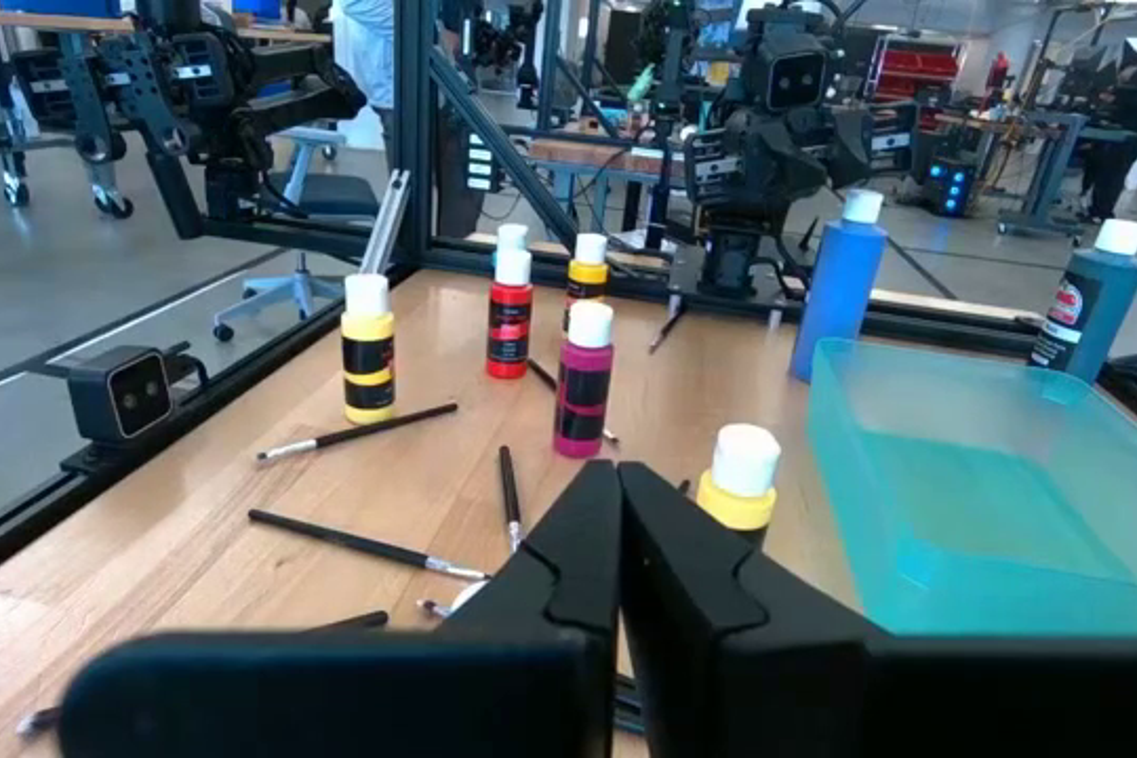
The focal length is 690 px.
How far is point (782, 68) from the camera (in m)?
0.531
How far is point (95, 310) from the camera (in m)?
2.644
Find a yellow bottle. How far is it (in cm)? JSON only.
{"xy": [365, 323], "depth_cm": 43.7}
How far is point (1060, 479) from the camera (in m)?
0.475
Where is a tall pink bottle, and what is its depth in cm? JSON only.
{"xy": [590, 354], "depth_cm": 42.5}
